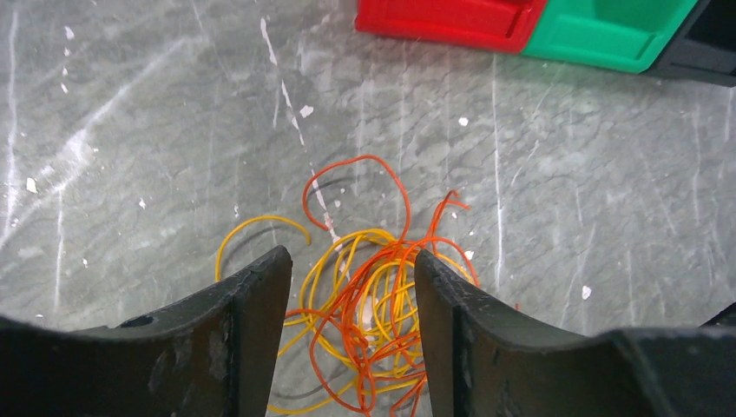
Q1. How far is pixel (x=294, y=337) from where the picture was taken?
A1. Maybe 210 mm.

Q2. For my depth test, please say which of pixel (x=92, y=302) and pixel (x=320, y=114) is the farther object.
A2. That's pixel (x=320, y=114).

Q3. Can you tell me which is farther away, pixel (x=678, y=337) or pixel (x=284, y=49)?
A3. Farther: pixel (x=284, y=49)

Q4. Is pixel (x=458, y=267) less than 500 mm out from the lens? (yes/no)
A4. Yes.

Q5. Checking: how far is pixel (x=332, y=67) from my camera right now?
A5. Close to 241 mm.

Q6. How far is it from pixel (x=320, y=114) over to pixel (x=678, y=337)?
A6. It comes to 221 mm.

